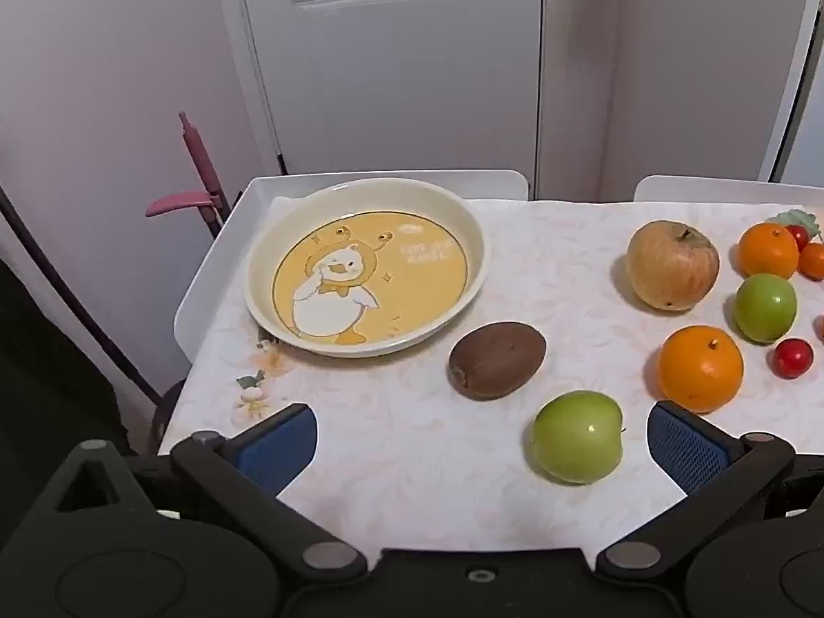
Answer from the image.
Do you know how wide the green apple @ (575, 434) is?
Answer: around 52 millimetres
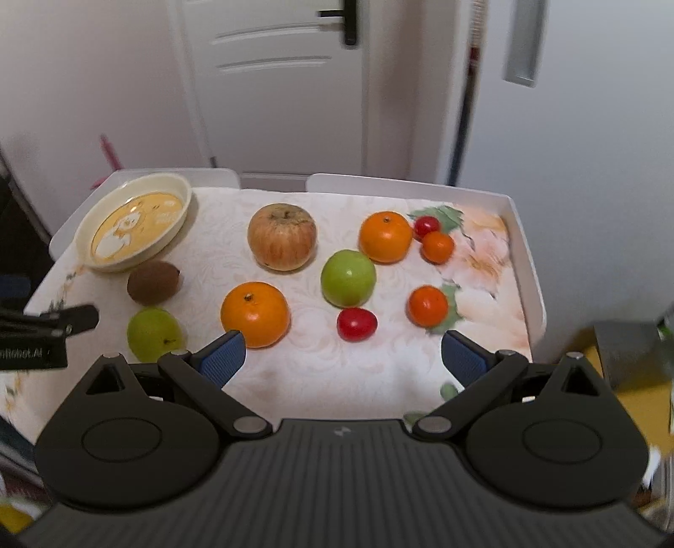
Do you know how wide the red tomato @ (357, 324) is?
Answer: around 36 millimetres
